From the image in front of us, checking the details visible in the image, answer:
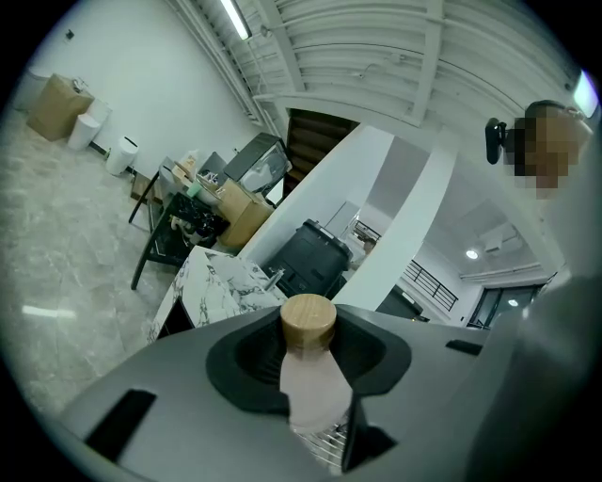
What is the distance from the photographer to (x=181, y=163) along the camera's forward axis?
0.811m

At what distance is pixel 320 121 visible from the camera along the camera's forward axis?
1.863m

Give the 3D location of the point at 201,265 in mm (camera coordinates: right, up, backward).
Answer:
(-392, -107, -479)

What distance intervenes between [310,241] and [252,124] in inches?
142.90

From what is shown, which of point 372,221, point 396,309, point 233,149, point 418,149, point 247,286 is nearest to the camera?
point 247,286

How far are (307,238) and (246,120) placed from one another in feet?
11.598

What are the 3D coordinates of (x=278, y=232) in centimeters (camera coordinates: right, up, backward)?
(-23.6, 5.4, -139.2)

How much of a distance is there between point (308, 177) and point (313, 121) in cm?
145.1

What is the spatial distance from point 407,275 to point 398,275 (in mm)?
5447

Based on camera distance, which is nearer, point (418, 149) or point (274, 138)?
point (274, 138)

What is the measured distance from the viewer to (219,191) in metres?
1.239

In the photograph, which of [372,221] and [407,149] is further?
[372,221]

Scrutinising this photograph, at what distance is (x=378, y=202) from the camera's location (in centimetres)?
492.7

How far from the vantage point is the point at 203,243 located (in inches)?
55.07

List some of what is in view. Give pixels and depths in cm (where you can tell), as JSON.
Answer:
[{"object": "wooden cap", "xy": [308, 323], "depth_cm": 7.9}, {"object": "bottle", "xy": [308, 386]}]

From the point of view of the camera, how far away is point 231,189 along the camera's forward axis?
1192 millimetres

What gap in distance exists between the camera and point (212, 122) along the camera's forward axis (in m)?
2.199

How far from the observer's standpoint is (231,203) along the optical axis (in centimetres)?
114.8
